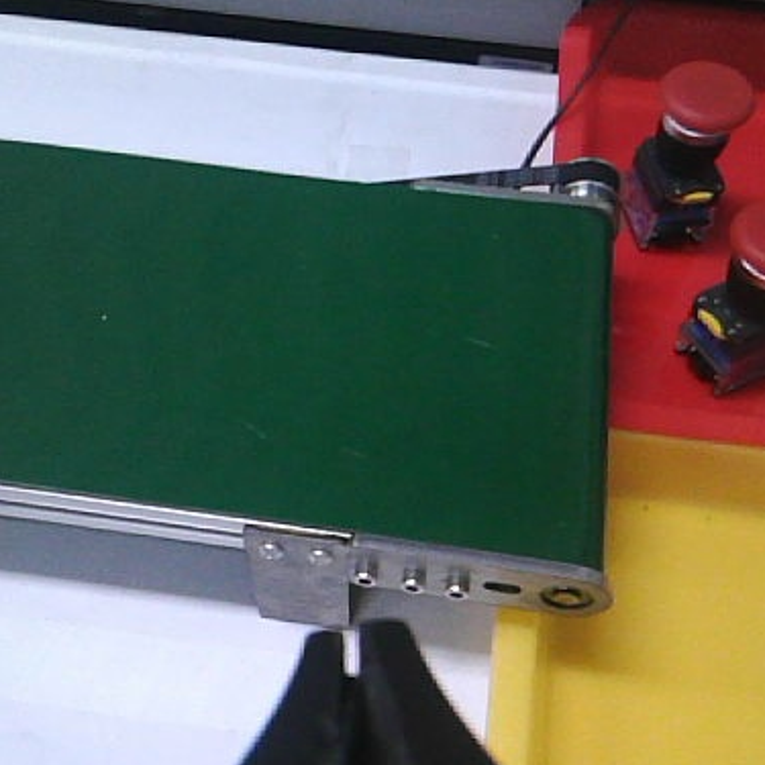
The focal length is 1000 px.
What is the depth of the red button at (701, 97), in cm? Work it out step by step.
Real span ≈ 3.4 cm
Edges: (664, 97), (753, 97)
Span in the image = 753 − 664 = 89 px
Depth = focal length × real span / span in the image = 1000 × 3.4 / 89 = 38.2 cm
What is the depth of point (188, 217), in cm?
37.5
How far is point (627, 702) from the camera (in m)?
0.346
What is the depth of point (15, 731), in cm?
34.6
